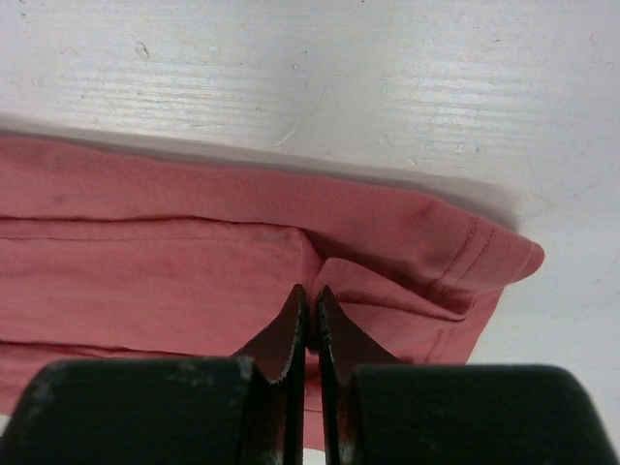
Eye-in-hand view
Query: Point (338, 249) or point (377, 138): which one is farther away from the camera?
Result: point (338, 249)
Query: Let me know the depth of point (22, 73). [inches] Roughly is fine. Leave out the unit.
Result: 5
Query: How far from point (338, 249) is point (353, 70)? [inches] Roughly is fine. Leave out the unit.
Result: 3
Query: Out of point (352, 80) and point (510, 244), which one is the farther away?
Result: point (510, 244)
Query: Point (353, 70) — depth? [inches] Roughly is fine. Leave out the unit.
Result: 5
Query: Is point (185, 97) more distant from the camera than 9 inches? Return a boolean.
Result: False
